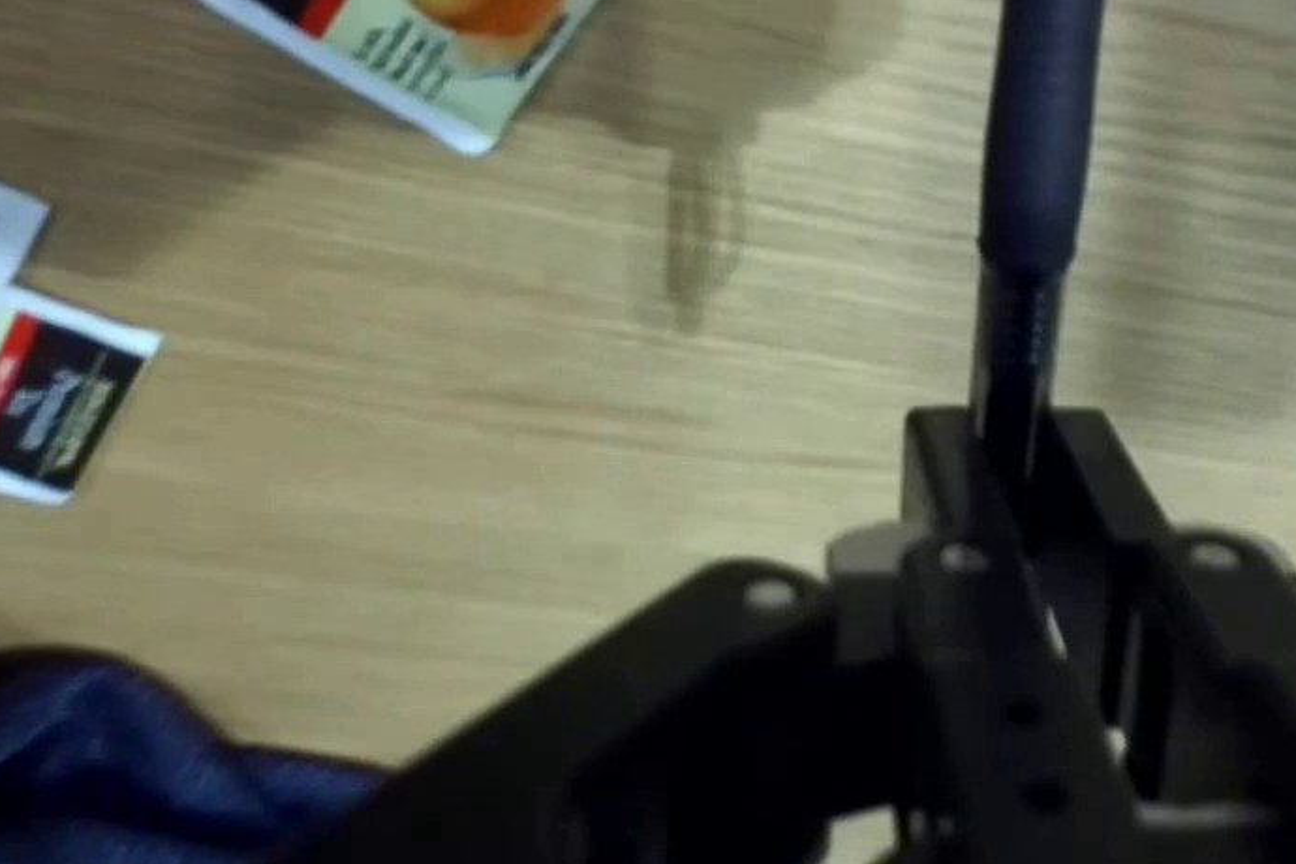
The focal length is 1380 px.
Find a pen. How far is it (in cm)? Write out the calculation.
Pixel: (1049, 81)
Edge pixels: (991, 94), (1094, 105)
Span in the image = sqrt((1094 - 991)**2 + (105 - 94)**2) = 104 px
True span ~ 1.1 cm
Distance from the camera = focal length * true span / span in the image = 1380 * 1.1 / 104 = 14.6 cm
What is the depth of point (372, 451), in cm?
32.0
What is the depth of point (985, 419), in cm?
16.1
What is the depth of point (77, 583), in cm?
33.9
